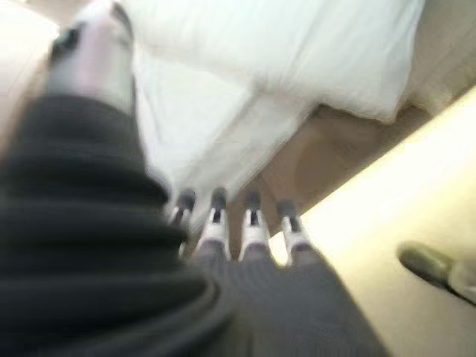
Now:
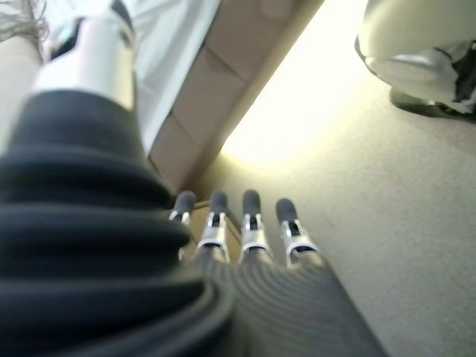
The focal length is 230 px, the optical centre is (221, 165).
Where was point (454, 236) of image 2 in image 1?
out of view
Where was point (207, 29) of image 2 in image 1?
[263, 171]
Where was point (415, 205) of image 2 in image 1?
out of view
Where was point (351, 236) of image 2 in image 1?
out of view
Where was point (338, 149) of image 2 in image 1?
[381, 316]
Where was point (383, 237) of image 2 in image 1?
out of view
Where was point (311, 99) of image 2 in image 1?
[355, 249]
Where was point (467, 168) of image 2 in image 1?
out of view
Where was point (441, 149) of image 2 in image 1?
out of view
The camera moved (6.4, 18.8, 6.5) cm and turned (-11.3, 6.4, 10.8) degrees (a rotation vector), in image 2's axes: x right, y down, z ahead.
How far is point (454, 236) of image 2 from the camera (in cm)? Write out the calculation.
Match in image 1: out of view, so can't triangulate
Depth: about 42.3 cm
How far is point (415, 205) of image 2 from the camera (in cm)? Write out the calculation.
Match in image 1: out of view, so can't triangulate
Depth: about 45.6 cm
